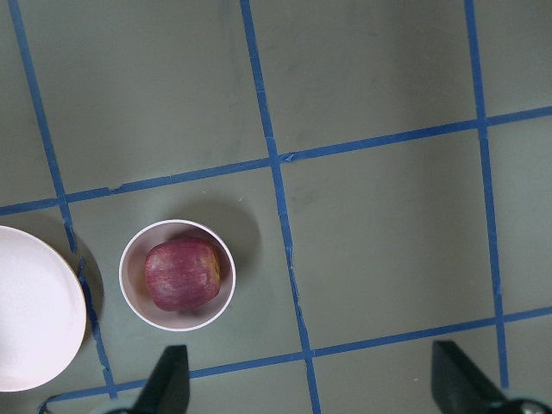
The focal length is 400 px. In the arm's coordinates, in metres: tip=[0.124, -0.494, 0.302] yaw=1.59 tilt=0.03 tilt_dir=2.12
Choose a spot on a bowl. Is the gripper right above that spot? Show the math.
Bowl: at (166, 230)
Where the gripper would land: (284, 234)
Offset right in the picture ≈ -0.130 m
Offset up in the picture ≈ 0.011 m
Picture right, in the arm's axes = (cos(yaw), sin(yaw)) = (cos(1.59), sin(1.59)) = (-0.019, 1.000)
Picture up, in the arm's axes = (-sin(yaw), cos(yaw)) = (-1.000, -0.019)
Move = offset right × picture right + offset up × picture up = -0.130 × (-0.019, 1.000) + 0.011 × (-1.000, -0.019) = (-0.009, -0.130) m
Target = tip + move = (0.124, -0.494) + (-0.009, -0.130) = (0.115, -0.624) m
Distance to move = √((-0.009)² + (-0.130)²) = 0.130 m
Lined up (within 0.02 m)? 0.130 ≥ 0.02, so no
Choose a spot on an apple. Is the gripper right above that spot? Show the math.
Apple: at (183, 269)
Where the gripper would land: (284, 234)
Offset right in the picture ≈ -0.103 m
Offset up in the picture ≈ -0.022 m
Picture right, in the arm's axes = (cos(yaw), sin(yaw)) = (cos(1.59), sin(1.59)) = (-0.019, 1.000)
Picture up, in the arm's axes = (-sin(yaw), cos(yaw)) = (-1.000, -0.019)
Move = offset right × picture right + offset up × picture up = -0.103 × (-0.019, 1.000) + (-0.022) × (-1.000, -0.019) = (0.024, -0.103) m
Target = tip + move = (0.124, -0.494) + (0.024, -0.103) = (0.148, -0.597) m
Distance to move = √(0.024² + (-0.103)²) = 0.106 m
Lined up (within 0.02 m)? 0.106 ≥ 0.02, so no
